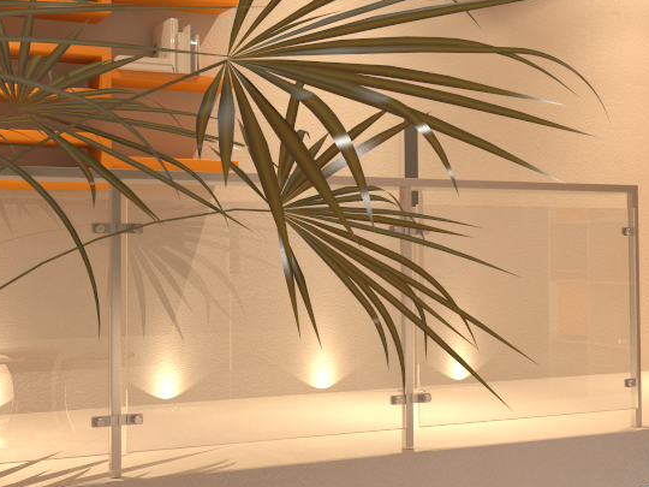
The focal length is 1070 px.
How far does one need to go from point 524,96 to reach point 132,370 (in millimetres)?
1768

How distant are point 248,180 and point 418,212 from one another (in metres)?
0.95

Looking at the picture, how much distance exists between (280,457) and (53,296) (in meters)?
0.92

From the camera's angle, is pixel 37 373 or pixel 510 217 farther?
pixel 510 217

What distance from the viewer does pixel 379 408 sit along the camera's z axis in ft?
11.4

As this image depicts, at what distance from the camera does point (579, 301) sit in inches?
153

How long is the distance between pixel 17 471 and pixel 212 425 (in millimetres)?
598

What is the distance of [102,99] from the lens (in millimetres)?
2910

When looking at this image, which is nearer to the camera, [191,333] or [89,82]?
[191,333]

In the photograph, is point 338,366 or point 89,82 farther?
point 89,82

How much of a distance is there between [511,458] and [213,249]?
129 cm

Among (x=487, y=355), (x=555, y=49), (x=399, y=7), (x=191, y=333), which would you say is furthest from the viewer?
(x=555, y=49)

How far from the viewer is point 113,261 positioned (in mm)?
3093

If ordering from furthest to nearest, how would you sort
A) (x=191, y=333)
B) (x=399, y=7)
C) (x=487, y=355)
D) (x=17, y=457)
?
(x=399, y=7), (x=487, y=355), (x=191, y=333), (x=17, y=457)

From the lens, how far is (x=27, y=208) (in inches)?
116

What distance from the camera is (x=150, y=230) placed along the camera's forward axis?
3124mm

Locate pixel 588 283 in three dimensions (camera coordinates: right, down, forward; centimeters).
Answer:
(95, 14, 390)

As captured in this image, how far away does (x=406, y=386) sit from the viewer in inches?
140

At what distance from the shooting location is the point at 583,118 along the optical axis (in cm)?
576

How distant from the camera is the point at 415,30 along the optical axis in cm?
526

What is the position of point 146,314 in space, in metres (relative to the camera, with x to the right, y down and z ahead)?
(-0.52, 0.21, 3.11)

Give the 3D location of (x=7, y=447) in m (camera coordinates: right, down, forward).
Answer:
(-0.88, 0.56, 2.92)

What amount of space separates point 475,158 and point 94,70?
9.26ft
